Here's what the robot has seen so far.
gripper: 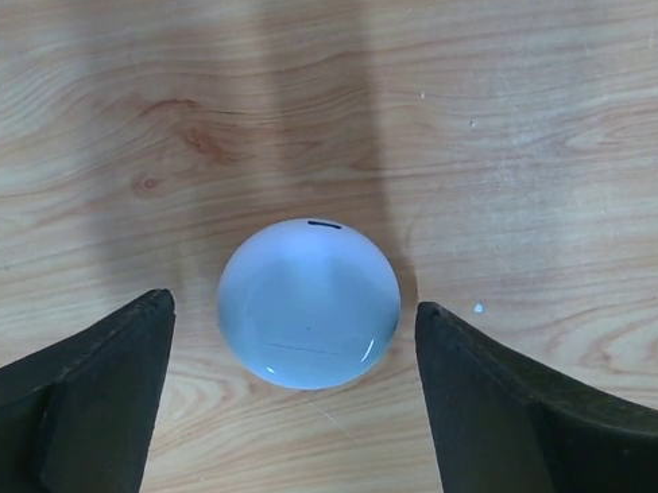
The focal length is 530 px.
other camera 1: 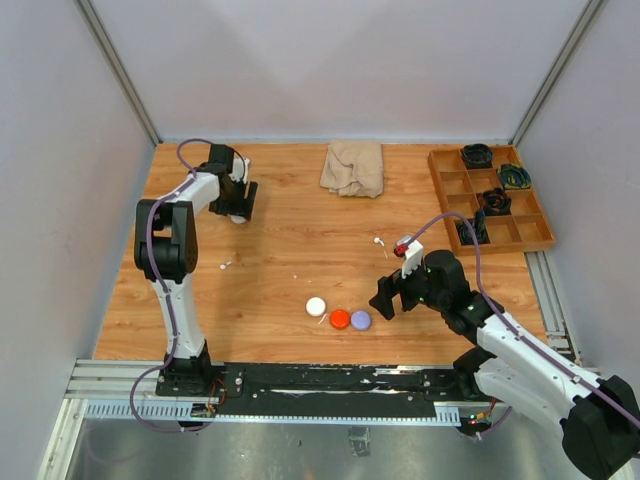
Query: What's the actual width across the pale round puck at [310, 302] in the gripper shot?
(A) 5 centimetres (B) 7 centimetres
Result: (A)
